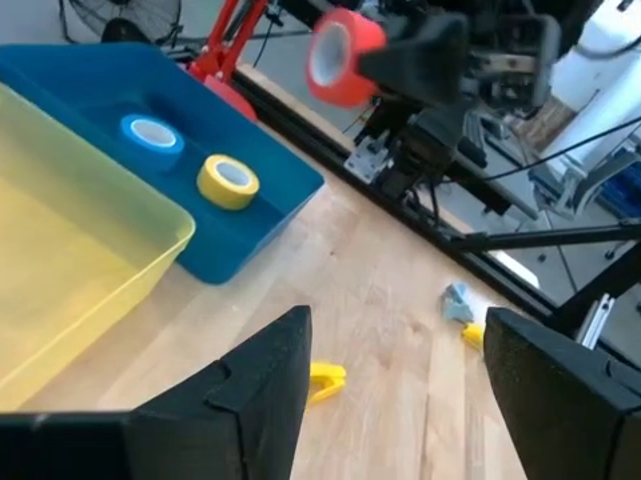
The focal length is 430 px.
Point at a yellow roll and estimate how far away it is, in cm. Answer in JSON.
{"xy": [227, 182], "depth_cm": 45.1}
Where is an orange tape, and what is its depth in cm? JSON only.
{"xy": [349, 35], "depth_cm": 28.2}
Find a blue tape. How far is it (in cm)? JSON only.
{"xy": [168, 146], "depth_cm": 43.3}
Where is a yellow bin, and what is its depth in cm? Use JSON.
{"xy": [55, 238], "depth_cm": 32.0}
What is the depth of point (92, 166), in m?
0.315
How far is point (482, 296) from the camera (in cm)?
65.9
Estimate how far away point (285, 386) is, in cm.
8.1
